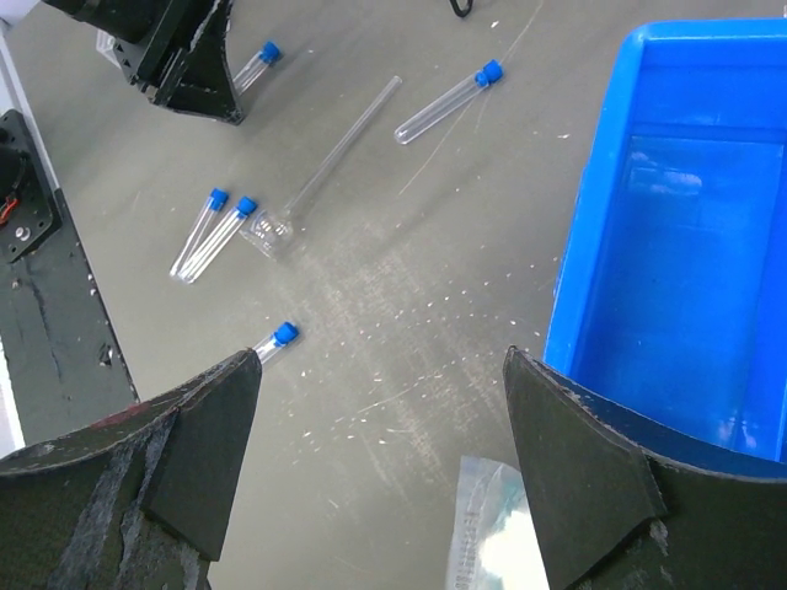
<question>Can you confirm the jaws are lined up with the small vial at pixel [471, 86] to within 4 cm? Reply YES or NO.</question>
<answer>NO</answer>
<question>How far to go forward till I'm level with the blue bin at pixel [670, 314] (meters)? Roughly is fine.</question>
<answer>0.08 m</answer>
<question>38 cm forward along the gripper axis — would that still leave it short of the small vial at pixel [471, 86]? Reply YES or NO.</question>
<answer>NO</answer>
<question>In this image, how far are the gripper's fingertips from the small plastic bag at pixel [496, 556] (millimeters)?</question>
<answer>166 mm</answer>
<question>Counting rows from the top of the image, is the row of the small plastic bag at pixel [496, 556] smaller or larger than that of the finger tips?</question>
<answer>larger</answer>
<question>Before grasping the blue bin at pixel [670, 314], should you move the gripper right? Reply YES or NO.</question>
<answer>YES</answer>
